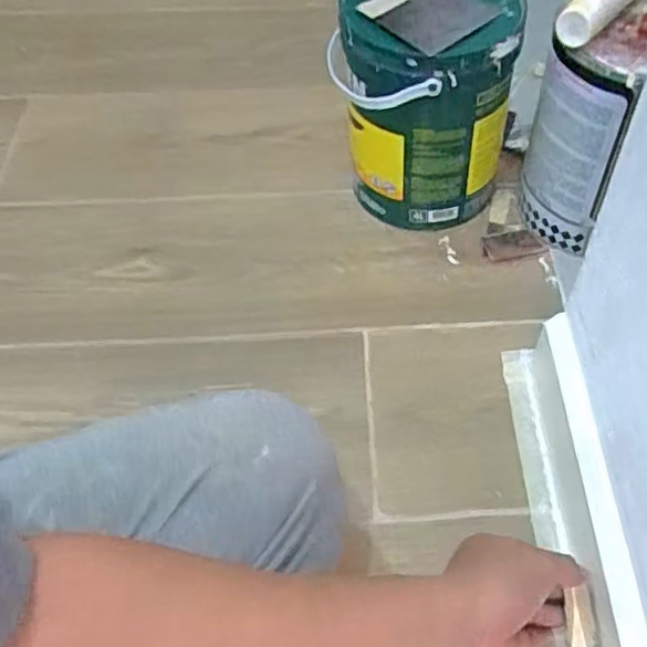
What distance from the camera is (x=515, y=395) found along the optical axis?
62.8 centimetres

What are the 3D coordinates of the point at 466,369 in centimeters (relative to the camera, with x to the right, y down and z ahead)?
(13.7, 4.5, 65.2)

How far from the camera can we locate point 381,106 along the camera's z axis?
0.647 m

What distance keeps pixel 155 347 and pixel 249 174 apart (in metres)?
0.273

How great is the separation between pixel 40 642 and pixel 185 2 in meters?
1.011

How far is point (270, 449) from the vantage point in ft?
1.387

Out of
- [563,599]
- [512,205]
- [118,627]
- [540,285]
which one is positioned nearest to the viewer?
[118,627]

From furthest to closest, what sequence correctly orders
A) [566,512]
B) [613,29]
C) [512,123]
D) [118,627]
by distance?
[512,123], [613,29], [566,512], [118,627]

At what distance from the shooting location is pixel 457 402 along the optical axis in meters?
0.632

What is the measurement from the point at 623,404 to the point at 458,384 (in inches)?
7.82

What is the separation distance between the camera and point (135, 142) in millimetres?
928

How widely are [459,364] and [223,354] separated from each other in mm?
224

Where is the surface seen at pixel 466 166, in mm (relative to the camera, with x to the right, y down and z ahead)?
(144, -154, 701)

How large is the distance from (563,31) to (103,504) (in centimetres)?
52.0

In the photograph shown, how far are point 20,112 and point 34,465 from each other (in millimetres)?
653

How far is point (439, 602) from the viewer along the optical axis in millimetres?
370

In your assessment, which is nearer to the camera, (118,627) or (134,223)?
(118,627)

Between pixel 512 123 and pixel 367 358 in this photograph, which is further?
pixel 512 123

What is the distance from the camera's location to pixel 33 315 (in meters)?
0.744

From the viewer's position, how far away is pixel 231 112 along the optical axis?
936mm

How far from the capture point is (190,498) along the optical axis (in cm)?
40.3

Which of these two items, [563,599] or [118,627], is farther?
[563,599]

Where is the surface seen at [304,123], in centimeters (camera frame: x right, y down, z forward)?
(-1.9, -25.0, 92.1)
